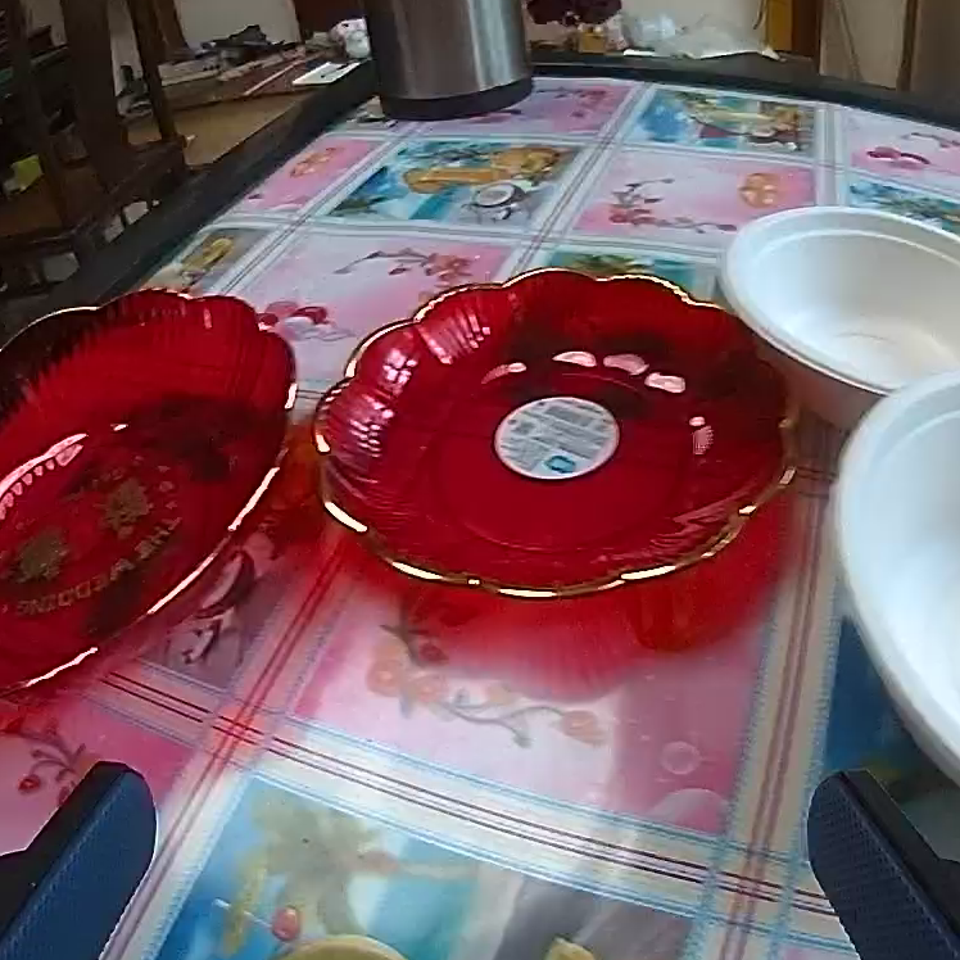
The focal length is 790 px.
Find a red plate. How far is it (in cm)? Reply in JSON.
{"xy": [551, 430], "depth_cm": 28.3}
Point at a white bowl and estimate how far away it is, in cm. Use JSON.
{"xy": [864, 303], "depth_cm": 29.7}
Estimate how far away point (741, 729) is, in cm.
20.2
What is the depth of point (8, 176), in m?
1.576
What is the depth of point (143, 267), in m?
0.416
